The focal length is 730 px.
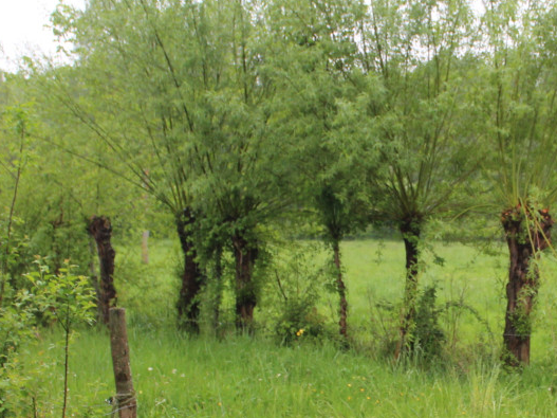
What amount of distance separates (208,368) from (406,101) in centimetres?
458

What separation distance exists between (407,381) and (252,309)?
4.83 metres

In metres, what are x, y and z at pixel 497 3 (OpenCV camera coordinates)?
(3.04, -2.87, 10.03)

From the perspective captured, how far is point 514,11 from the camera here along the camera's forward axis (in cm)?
936

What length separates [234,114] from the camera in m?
11.2

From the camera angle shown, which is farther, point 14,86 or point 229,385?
point 14,86

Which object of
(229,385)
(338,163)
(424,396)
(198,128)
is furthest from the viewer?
(198,128)

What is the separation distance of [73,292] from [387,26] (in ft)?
23.8

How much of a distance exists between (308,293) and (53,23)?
569cm

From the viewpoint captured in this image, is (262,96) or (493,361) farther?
(262,96)

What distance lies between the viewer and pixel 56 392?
209 inches

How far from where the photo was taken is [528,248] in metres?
9.95

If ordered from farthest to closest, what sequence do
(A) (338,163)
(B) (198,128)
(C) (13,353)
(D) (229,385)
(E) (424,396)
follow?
(B) (198,128), (A) (338,163), (D) (229,385), (E) (424,396), (C) (13,353)

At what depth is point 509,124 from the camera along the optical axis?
953cm

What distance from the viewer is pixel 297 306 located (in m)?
11.9

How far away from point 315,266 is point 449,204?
279 cm

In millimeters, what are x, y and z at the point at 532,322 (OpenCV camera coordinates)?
(3542, 1582, 9767)

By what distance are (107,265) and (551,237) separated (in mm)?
7458

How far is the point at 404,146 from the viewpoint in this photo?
10177 mm

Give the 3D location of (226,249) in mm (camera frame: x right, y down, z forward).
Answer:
(-815, 705, 13053)

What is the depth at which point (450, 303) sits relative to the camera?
10722mm

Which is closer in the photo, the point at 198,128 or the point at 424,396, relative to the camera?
the point at 424,396

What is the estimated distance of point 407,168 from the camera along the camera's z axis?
10.2 meters
